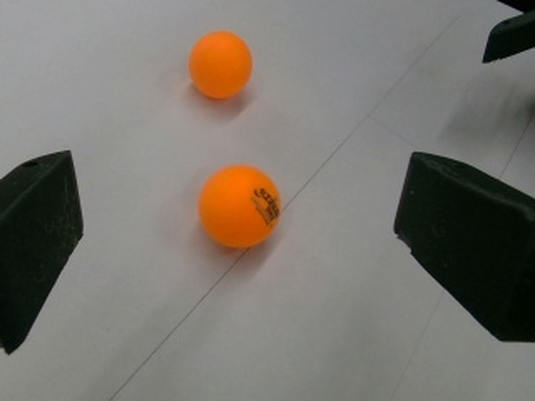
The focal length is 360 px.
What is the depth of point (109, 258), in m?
0.177
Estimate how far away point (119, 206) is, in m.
0.193
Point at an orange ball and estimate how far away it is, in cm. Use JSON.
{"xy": [238, 203], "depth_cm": 16.0}
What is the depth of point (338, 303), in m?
0.181
